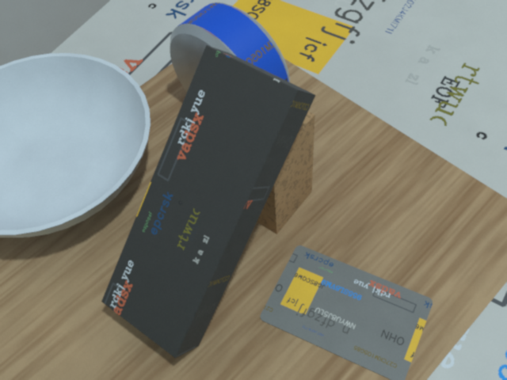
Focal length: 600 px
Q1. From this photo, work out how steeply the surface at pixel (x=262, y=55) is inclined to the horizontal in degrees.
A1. 46

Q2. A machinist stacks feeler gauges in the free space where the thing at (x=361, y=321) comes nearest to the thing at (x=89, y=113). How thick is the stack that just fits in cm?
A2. 10.8

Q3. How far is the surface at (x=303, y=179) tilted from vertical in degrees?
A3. 0

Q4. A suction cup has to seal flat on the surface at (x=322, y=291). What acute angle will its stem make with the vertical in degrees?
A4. 0

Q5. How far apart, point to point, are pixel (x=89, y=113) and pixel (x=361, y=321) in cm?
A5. 23.8

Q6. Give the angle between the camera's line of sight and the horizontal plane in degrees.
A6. 56

